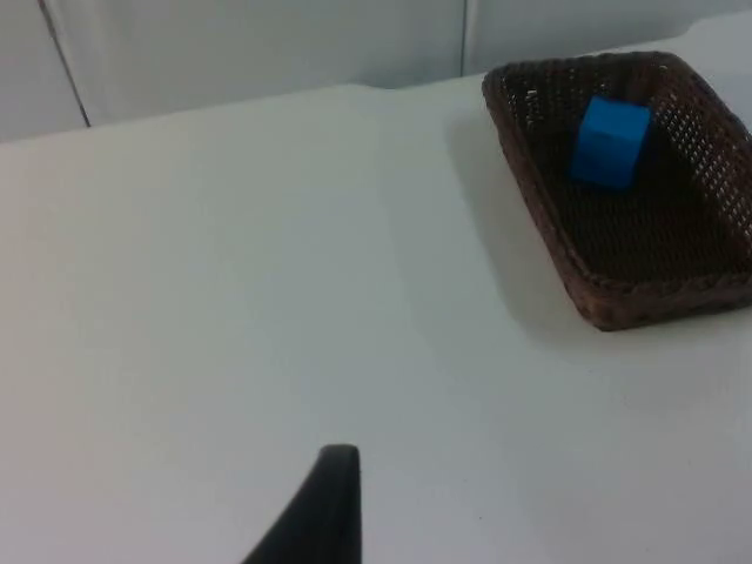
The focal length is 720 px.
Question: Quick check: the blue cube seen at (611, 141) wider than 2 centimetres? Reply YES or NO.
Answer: YES

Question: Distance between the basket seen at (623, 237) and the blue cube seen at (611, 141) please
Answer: about 7.7 centimetres

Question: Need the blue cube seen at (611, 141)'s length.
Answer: about 7.1 centimetres

